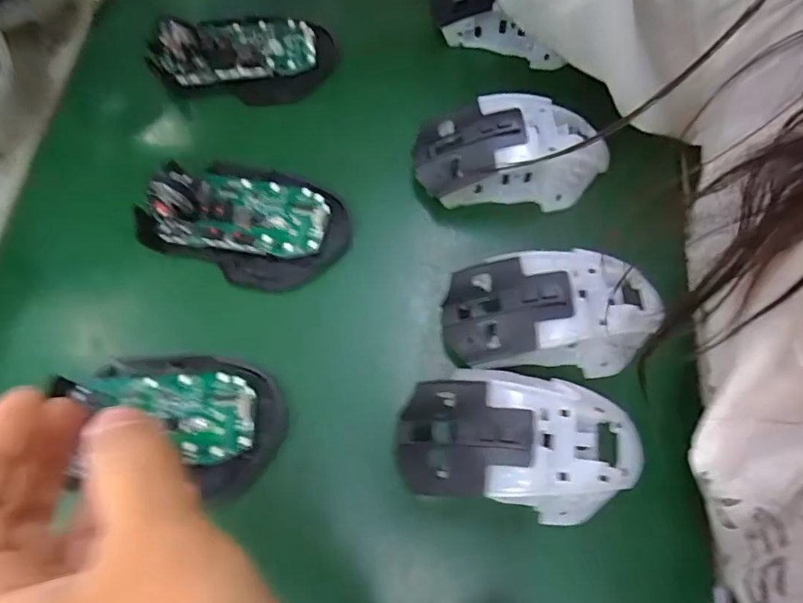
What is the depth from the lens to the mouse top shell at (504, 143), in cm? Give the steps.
Edge pixels: (412, 149), (610, 157)
Real size across the view: about 11.7 cm
Size in the image = sqrt((610 - 412)^2 + (157 - 149)^2) = 198 px
Focal length: about 500 px
Distance from the camera = focal length * real size / size in the image = 500 * 11.7 / 198 = 29.5 cm
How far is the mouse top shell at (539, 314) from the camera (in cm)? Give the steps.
Edge pixels: (442, 300), (662, 321)
Real size across the view: about 11.1 cm
Size in the image = sqrt((662 - 442)^2 + (321 - 300)^2) = 221 px
Distance from the camera = focal length * real size / size in the image = 500 * 11.1 / 221 = 25.1 cm
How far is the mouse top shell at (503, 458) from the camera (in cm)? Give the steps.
Edge pixels: (399, 416), (642, 472)
Real size across the view: about 11.4 cm
Size in the image = sqrt((642 - 399)^2 + (472 - 416)^2) = 249 px
Distance from the camera = focal length * real size / size in the image = 500 * 11.4 / 249 = 22.9 cm
